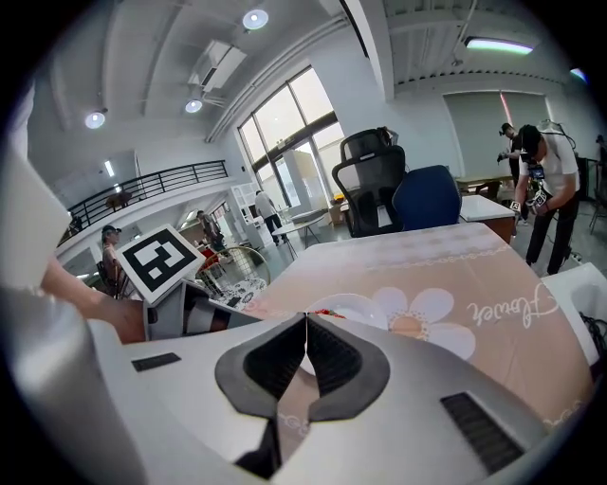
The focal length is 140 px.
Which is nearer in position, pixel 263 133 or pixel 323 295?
pixel 323 295

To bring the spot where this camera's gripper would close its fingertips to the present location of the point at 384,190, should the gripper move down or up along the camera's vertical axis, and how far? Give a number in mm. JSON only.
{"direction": "up", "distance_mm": 426}

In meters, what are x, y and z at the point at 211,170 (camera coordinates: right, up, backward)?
(-3.598, 2.701, -4.446)

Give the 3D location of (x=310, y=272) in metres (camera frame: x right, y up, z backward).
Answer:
(0.010, -0.085, -0.405)

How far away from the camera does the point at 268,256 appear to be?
308.3 cm

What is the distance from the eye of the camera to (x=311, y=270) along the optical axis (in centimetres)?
41.5

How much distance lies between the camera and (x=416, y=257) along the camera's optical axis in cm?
28.0

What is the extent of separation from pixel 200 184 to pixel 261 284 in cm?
519.9

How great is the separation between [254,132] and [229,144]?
1.16 metres

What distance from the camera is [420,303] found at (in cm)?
18.0

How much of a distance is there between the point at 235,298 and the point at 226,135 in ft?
20.55

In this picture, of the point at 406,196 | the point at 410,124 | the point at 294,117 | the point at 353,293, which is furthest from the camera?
the point at 294,117

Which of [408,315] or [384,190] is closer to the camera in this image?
[408,315]

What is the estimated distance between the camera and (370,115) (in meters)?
2.34

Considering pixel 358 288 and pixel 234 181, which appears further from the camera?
pixel 234 181

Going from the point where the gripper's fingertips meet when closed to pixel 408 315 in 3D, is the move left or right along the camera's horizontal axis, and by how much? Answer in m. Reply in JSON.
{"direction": "right", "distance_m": 0.157}

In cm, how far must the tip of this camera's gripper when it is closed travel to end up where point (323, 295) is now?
20.4

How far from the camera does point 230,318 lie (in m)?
0.11

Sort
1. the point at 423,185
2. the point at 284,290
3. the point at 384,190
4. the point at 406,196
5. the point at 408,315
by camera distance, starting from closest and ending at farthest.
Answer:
the point at 408,315 < the point at 284,290 < the point at 423,185 < the point at 406,196 < the point at 384,190

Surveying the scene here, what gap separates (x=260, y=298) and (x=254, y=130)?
5671 millimetres

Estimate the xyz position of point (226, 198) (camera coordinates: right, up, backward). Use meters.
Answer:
(-3.299, 1.818, -5.253)

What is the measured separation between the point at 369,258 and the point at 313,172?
3.32 metres

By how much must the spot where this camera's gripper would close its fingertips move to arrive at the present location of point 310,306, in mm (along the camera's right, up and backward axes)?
(14, -75, -167)

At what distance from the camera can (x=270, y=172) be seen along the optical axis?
4446 millimetres

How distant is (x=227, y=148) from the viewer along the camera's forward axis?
4.53 m

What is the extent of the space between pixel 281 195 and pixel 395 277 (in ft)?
15.79

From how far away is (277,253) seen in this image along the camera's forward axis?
3.05 meters
